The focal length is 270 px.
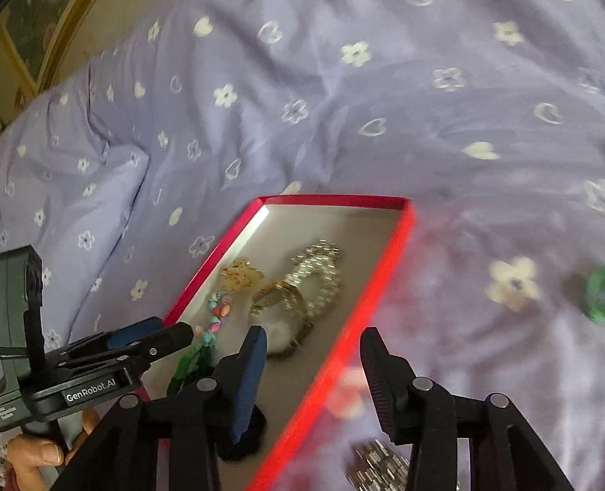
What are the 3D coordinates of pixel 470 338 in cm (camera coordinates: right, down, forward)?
(10.9, 5.9, 14.4)

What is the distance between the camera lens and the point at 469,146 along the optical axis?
0.773 feet

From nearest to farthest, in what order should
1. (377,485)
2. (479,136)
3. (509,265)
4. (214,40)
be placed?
(377,485) < (509,265) < (479,136) < (214,40)

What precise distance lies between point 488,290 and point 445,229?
67 mm

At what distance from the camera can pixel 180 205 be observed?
18.89 inches

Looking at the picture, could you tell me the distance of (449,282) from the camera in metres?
0.178

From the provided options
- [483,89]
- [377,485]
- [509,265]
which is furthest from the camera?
[483,89]

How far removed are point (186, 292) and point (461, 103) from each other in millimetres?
420

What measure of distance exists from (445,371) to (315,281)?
0.136 meters

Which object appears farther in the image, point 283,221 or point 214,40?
point 214,40

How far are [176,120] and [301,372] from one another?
0.551m

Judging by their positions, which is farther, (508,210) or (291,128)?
(291,128)

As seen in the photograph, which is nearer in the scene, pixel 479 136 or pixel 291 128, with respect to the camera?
pixel 479 136

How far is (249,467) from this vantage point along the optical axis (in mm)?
147

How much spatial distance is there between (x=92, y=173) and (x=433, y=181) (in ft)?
2.899

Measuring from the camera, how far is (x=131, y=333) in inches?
7.73

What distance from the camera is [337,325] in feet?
0.656

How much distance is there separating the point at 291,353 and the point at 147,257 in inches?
14.39

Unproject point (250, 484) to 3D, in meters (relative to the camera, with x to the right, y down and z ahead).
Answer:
(-0.034, 0.145, 0.116)

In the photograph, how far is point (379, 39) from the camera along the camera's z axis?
30.7cm

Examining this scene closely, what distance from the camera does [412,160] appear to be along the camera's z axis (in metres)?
0.265

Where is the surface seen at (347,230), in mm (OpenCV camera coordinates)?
(43, -15, 262)

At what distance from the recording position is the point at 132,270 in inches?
17.28
